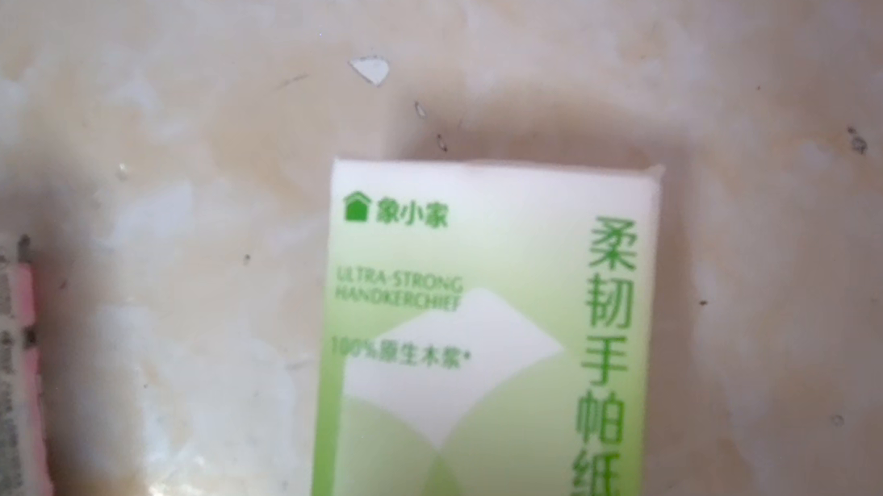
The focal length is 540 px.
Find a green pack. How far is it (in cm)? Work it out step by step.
Pixel: (488, 383)
Opposite edges: (318, 403), (643, 424)
Size in the image = √((643 − 318)² + (424 − 403)²) = 326 px
Actual size ≈ 4.9 cm
Depth = focal length × actual size ÷ size in the image = 540 × 4.9 ÷ 326 = 8.1 cm
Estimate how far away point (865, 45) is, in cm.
11.3
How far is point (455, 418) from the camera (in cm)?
8.1
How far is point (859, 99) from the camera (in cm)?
11.2
